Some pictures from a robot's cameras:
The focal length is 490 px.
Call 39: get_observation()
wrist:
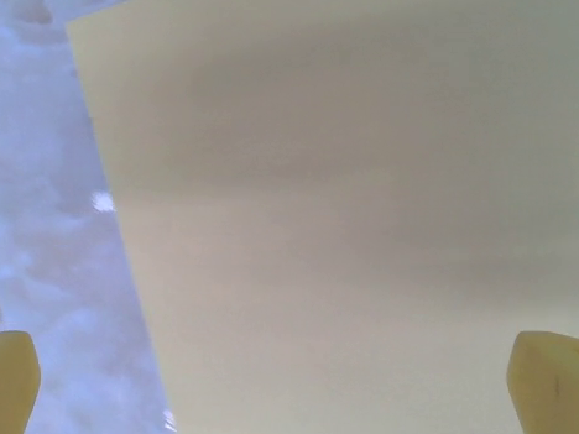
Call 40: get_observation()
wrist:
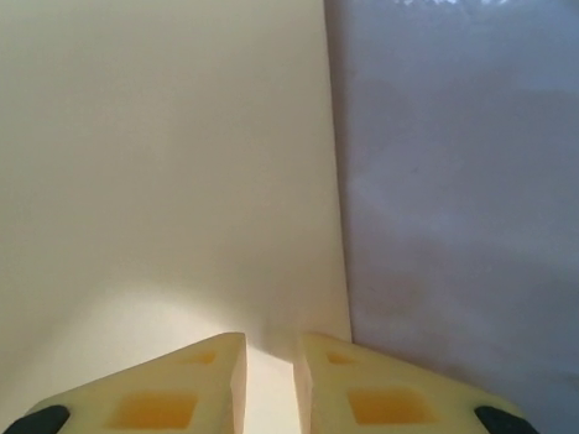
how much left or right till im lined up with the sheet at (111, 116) left 2.9 cm
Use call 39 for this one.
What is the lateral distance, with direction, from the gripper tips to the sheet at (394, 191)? right 3.2 cm
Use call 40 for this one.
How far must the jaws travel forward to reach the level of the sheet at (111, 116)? roughly 1.3 cm
